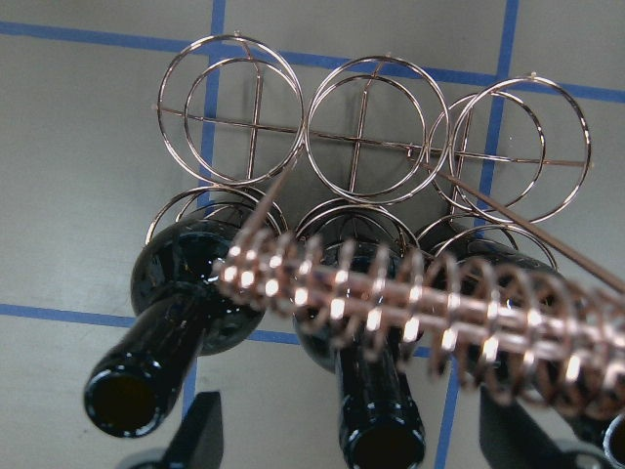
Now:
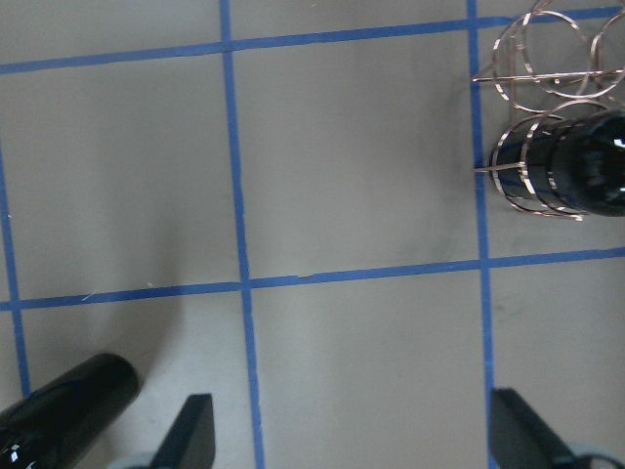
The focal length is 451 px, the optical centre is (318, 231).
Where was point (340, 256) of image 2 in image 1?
[30, 289]
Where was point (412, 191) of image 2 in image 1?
[122, 233]
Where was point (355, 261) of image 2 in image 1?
[48, 298]
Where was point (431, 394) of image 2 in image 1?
[116, 455]
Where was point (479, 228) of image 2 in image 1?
hidden
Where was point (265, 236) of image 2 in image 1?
out of view
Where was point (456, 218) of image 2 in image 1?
hidden
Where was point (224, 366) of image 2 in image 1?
out of view
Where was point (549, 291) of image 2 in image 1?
[262, 372]
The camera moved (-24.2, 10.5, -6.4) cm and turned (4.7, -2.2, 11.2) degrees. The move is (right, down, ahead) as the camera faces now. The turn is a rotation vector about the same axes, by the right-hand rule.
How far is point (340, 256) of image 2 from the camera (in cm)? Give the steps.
In image 1: (30, 289)
Lens distortion: small
With the camera's turn undone = (30, 289) rotated by (-4.7, 2.2, -11.2) degrees = (69, 378)
Parallax in x = 69 - 340 = -271 px
Pixels from centre = 69 - 318 = -249 px
Depth = (focal length * move right - pixels from centre * move ahead) / parallax = (451 * (-24.2) - (-249) * (-6.4)) / (-271) = (-10914.2 - 1593.6) / (-271) = -12507.8 / (-271) = 46.2 cm
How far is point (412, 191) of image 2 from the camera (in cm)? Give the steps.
In image 1: (122, 233)
Lens distortion: small
With the camera's turn undone = (122, 233) rotated by (-4.7, 2.2, -11.2) degrees = (149, 306)
Parallax in x = 149 - 412 = -263 px
Pixels from centre = 149 - 318 = -169 px
Depth = (focal length * move right - pixels from centre * move ahead) / parallax = (451 * (-24.2) - (-169) * (-6.4)) / (-263) = (-10914.2 - 1081.6) / (-263) = -11995.8 / (-263) = 45.6 cm
